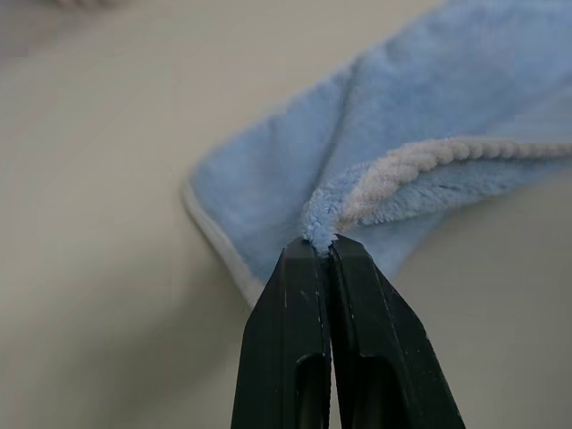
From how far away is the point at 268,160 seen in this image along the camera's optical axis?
19.8cm

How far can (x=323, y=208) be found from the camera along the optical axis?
0.319ft

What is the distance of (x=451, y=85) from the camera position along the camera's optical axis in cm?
20.1

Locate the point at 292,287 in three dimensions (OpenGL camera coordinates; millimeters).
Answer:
(1, -14, -71)

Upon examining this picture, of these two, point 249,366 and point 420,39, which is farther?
point 420,39

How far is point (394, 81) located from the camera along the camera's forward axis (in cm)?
19.9

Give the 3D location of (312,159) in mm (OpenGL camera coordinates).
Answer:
(14, 30, -189)

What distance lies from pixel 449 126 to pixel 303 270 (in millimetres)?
146

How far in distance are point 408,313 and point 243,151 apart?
0.16 meters

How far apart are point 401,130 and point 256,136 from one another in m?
0.08

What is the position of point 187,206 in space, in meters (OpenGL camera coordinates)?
(-0.058, 0.006, -0.211)

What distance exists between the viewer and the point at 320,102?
210 mm

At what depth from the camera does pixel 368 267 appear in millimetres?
75

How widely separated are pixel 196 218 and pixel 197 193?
0.57 inches

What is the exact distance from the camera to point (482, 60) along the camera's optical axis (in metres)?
0.21

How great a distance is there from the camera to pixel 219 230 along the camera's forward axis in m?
0.19

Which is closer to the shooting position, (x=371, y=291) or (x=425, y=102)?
(x=371, y=291)

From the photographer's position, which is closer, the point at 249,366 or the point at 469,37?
the point at 249,366

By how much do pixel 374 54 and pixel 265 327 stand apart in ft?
0.66

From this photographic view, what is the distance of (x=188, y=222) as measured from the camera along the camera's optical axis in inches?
8.05

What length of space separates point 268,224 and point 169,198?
0.243 feet
